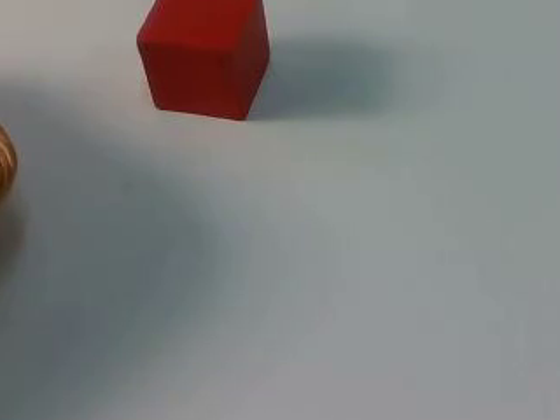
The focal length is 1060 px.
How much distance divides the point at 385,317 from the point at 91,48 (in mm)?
235

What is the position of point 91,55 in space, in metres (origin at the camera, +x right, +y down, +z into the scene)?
(-0.101, -0.084, 0.578)

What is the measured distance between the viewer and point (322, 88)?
1.790 ft

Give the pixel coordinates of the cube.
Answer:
[205,46]

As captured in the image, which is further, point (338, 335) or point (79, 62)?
point (79, 62)

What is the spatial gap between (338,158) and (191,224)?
78 mm

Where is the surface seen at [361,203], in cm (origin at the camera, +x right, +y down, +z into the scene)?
(3.8, -0.3, 49.6)

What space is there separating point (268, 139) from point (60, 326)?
0.446ft

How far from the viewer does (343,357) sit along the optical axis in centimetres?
44.6

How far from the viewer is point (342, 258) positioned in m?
0.477

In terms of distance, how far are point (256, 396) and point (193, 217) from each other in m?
0.100

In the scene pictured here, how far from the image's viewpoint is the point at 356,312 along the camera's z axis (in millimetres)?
459

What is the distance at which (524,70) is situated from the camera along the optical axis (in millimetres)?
540

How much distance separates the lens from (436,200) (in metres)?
0.493

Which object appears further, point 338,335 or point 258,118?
point 258,118

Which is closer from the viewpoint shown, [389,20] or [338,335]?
[338,335]

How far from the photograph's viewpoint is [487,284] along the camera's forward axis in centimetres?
46.1

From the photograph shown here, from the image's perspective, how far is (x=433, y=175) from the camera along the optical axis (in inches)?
19.77
